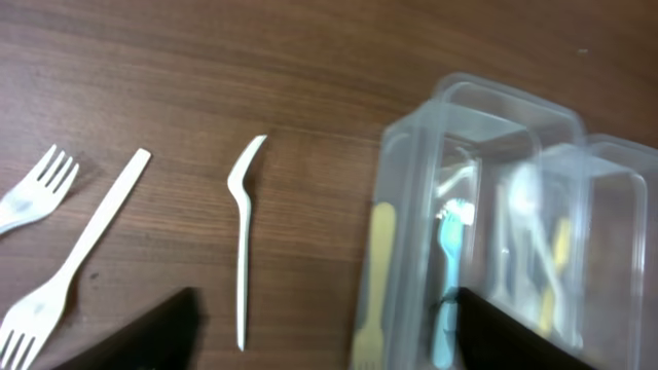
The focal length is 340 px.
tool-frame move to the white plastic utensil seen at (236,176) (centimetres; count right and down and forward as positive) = -7, 4, 17
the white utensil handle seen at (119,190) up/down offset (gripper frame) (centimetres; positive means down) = 4
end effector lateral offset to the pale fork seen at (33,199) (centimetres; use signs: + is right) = -20
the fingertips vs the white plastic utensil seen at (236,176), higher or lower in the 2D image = lower
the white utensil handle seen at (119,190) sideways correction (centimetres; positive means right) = -15
